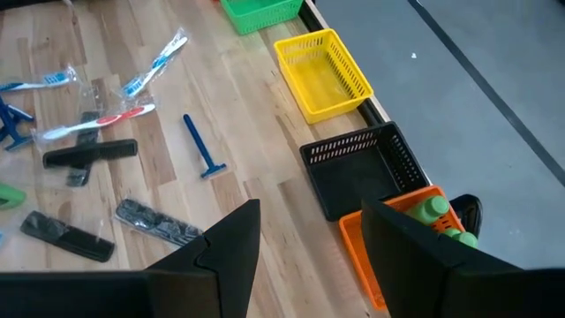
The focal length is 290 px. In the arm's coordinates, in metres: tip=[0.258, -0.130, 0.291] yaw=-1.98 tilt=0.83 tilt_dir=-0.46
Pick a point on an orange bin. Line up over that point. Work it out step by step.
Orange bin: pixel (403, 202)
Where the gripper would land: (284, 275)
Error right in the image ≈ 0.157 m
Error up in the image ≈ 0.088 m
Image right, in the arm's axes = (cos(yaw), sin(yaw)) = (cos(-1.98), sin(-1.98)) = (-0.398, -0.917)
Image up, in the arm's axes = (-sin(yaw), cos(yaw)) = (0.917, -0.398)
Move = error right × image right + error up × image up = 0.157 × (-0.398, -0.917) + 0.088 × (0.917, -0.398) = (0.018, -0.179) m
Goal = tip + move = (0.258, -0.130) + (0.018, -0.179) = (0.276, -0.309) m
Distance to move = √(0.018² + (-0.179)²) = 0.180 m
Lined up before the move (within 0.02 m)? 0.180 ≥ 0.02, so no
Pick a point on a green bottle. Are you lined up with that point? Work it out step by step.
Green bottle: pixel (430, 208)
Where the gripper would land: (284, 275)
Error right in the image ≈ 0.167 m
Error up in the image ≈ 0.066 m
Image right, in the arm's axes = (cos(yaw), sin(yaw)) = (cos(-1.98), sin(-1.98)) = (-0.398, -0.917)
Image up, in the arm's axes = (-sin(yaw), cos(yaw)) = (0.917, -0.398)
Move = error right × image right + error up × image up = 0.167 × (-0.398, -0.917) + 0.066 × (0.917, -0.398) = (-0.006, -0.179) m
Goal = tip + move = (0.258, -0.130) + (-0.006, -0.179) = (0.252, -0.309) m
Distance to move = √((-0.006)² + (-0.179)²) = 0.179 m
Lined up (within 0.02 m)? 0.179 ≥ 0.02, so no
